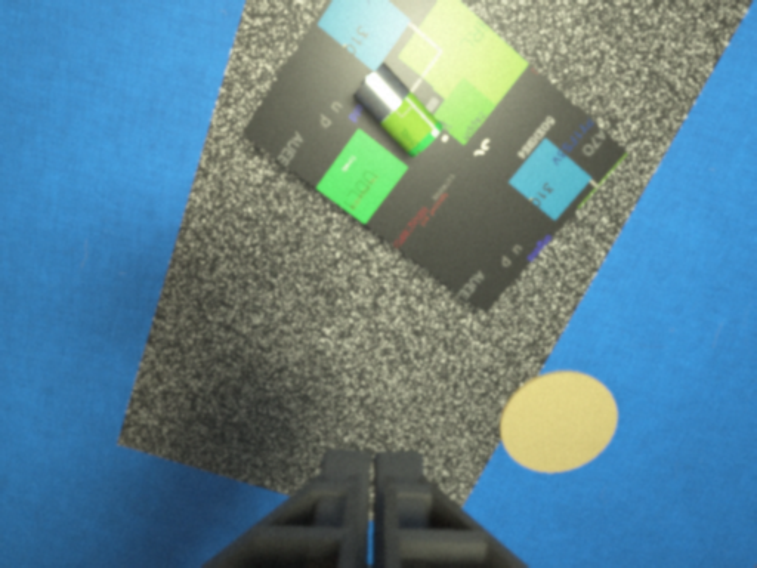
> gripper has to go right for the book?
Yes
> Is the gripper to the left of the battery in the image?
Yes
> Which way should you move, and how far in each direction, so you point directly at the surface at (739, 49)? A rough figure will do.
Right 23 cm / up 9 cm
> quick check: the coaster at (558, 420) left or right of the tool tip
Right
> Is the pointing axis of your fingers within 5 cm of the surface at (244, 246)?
No
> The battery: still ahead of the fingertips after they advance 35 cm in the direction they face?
No
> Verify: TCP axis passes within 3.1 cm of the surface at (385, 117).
No
